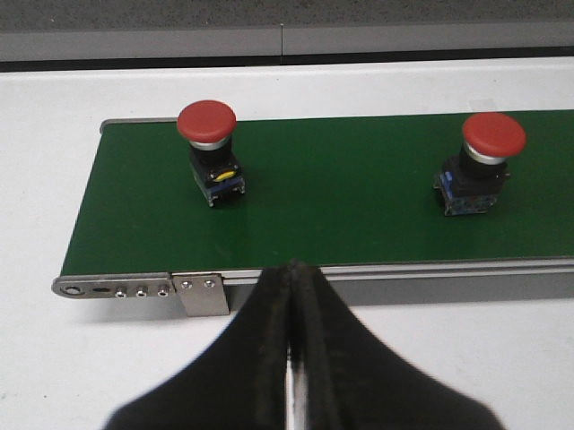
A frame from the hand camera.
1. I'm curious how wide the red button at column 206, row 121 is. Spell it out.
four centimetres
